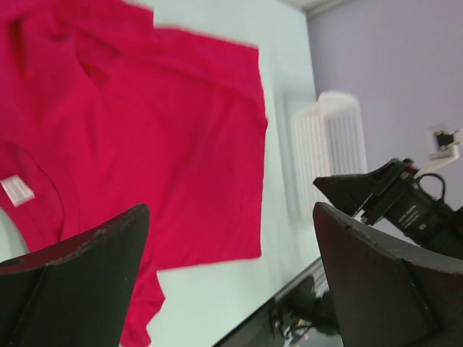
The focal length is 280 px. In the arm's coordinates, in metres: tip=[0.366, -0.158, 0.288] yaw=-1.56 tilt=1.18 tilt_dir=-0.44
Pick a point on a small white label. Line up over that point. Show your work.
Small white label: pixel (18, 191)
Spot straight below the gripper: (68, 208)
Gap right in the picture ≈ -0.051 m
Gap up in the picture ≈ 0.019 m
Picture right, in the arm's axes = (cos(yaw), sin(yaw)) = (cos(-1.56), sin(-1.56)) = (0.011, -1.000)
Picture up, in the arm's axes = (-sin(yaw), cos(yaw)) = (1.000, 0.011)
Move = gap right × picture right + gap up × picture up = -0.051 × (0.011, -1.000) + 0.019 × (1.000, 0.011) = (0.018, 0.051) m
Target = tip + move = (0.366, -0.158) + (0.018, 0.051) = (0.384, -0.107) m
Distance to move = √(0.018² + 0.051²) = 0.054 m
Lined up to begin with (within 0.02 m)? 0.054 ≥ 0.02, so no
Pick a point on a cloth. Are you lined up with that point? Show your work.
Cloth: pixel (124, 112)
Spot straight below the gripper: (68, 208)
Gap right in the picture ≈ 0.064 m
Gap up in the picture ≈ 0.134 m
Picture right, in the arm's axes = (cos(yaw), sin(yaw)) = (cos(-1.56), sin(-1.56)) = (0.011, -1.000)
Picture up, in the arm's axes = (-sin(yaw), cos(yaw)) = (1.000, 0.011)
Move = gap right × picture right + gap up × picture up = 0.064 × (0.011, -1.000) + 0.134 × (1.000, 0.011) = (0.135, -0.063) m
Target = tip + move = (0.366, -0.158) + (0.135, -0.063) = (0.501, -0.221) m
Distance to move = √(0.135² + (-0.063)²) = 0.149 m
Lined up (within 0.02 m)? 0.149 ≥ 0.02, so no
